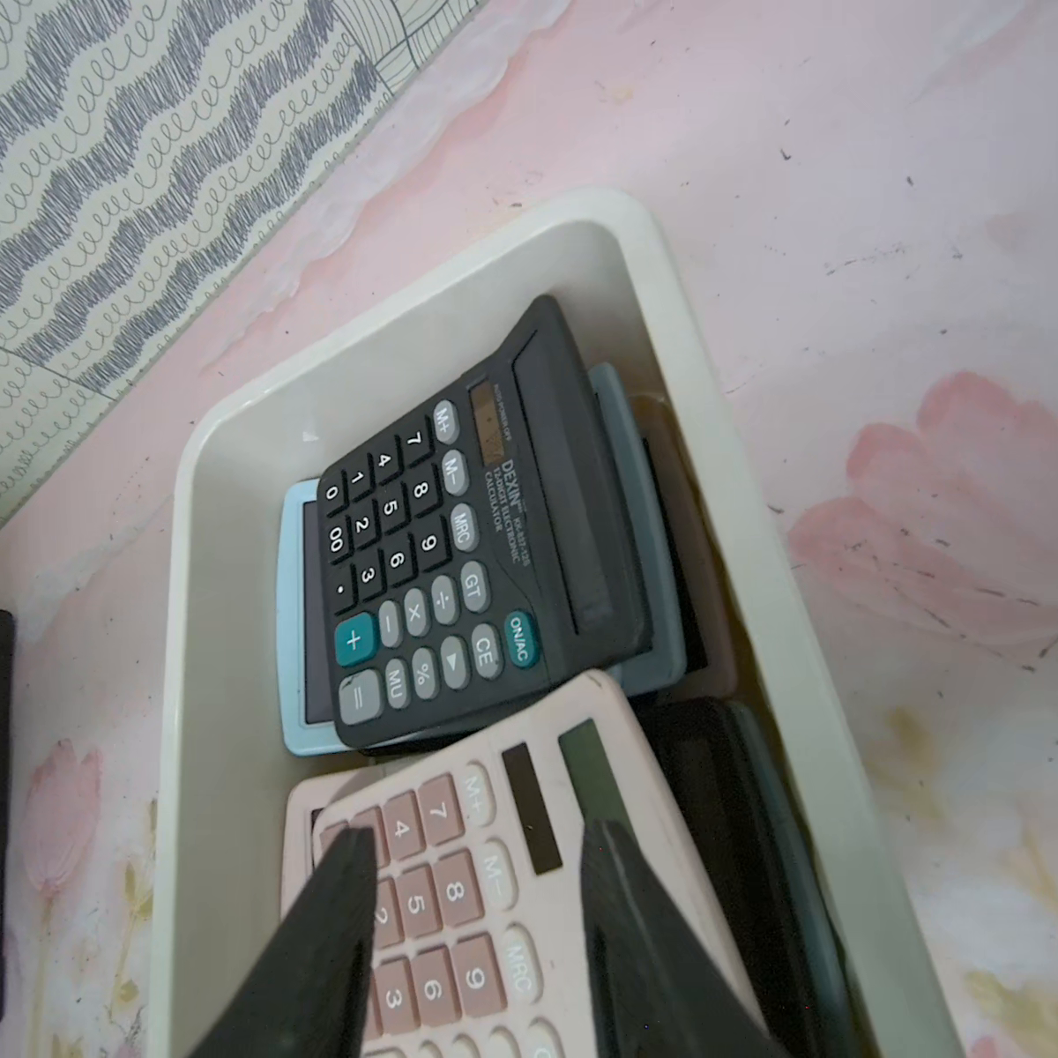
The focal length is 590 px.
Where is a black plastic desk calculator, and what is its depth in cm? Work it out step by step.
Position in the image: (464, 540)
Edges: (429, 398), (503, 714)
Size in pixels = √((503 − 429)² + (714 − 398)²) = 325 px
Actual size ≈ 11.9 cm
Distance from the camera = focal length × actual size ÷ size in pixels = 590 × 11.9 ÷ 325 = 21.6 cm
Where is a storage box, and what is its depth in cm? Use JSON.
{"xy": [221, 733], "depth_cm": 22.9}
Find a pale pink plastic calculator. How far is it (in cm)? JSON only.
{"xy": [459, 905], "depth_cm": 18.5}
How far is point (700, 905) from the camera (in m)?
0.144
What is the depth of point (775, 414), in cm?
28.3
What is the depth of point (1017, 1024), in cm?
19.4
